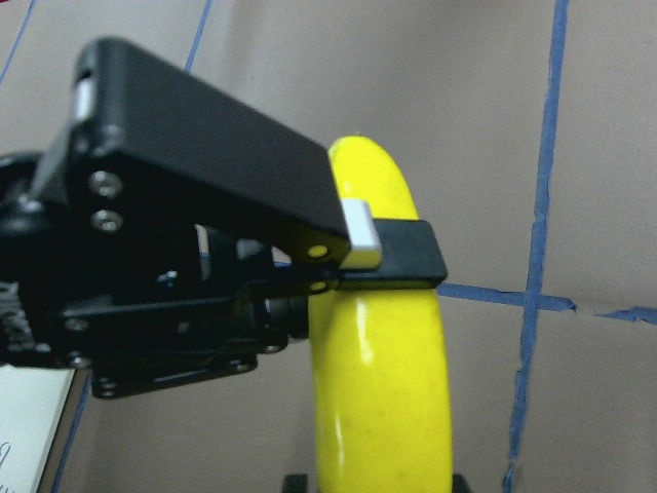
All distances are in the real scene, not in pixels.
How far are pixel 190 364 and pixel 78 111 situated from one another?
0.087m

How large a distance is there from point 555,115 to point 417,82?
4.75 inches

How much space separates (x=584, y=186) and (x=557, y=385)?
14.0 centimetres

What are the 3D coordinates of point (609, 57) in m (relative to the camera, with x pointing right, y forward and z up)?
(0.210, 0.356, 0.142)

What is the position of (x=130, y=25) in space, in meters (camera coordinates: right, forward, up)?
(-0.268, 0.637, 0.296)

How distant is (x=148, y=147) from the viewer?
88 millimetres

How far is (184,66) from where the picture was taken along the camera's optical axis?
22.19 inches

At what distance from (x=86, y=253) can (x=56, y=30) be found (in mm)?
784

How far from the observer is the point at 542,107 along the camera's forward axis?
0.366 meters

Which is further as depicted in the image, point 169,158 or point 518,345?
point 518,345

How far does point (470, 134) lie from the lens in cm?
38.4

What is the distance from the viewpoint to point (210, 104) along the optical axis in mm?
106

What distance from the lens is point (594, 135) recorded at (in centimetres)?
34.4

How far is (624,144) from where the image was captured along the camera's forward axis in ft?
1.094

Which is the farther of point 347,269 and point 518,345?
point 518,345

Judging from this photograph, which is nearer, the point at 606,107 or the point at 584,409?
the point at 584,409

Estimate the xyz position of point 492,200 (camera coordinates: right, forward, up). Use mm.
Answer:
(123, 361, 34)

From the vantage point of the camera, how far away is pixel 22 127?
67.7 cm

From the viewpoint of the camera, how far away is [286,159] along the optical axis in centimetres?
11.7

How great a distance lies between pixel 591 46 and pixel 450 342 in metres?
0.252

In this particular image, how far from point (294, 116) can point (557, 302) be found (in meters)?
0.292

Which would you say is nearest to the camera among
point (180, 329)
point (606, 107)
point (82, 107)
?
point (82, 107)

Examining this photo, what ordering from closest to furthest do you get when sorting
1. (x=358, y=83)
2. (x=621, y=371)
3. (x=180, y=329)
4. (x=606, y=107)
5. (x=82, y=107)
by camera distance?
(x=82, y=107) → (x=180, y=329) → (x=621, y=371) → (x=606, y=107) → (x=358, y=83)
